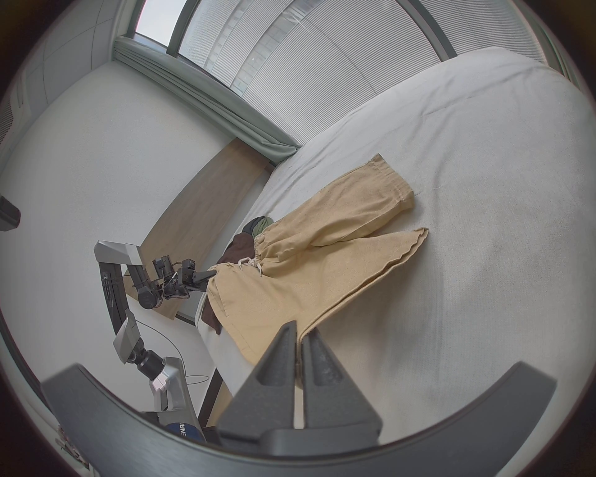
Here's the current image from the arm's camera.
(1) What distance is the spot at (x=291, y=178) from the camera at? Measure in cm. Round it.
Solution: 82
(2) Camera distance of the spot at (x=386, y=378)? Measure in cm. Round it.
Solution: 13
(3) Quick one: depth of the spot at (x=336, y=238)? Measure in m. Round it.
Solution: 0.28
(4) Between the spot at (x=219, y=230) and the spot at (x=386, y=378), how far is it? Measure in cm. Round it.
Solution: 114
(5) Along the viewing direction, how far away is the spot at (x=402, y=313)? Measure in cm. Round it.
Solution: 16
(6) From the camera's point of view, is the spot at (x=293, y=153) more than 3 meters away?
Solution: no
